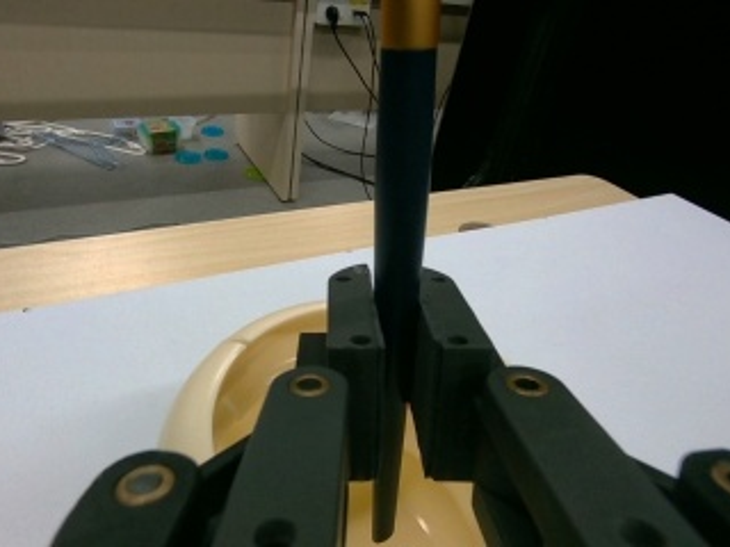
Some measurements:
the spot at (343, 235) depth estimate - 16 in
estimated depth of the spot at (261, 194) - 70 in
the spot at (277, 224) depth from viewpoint - 16 in
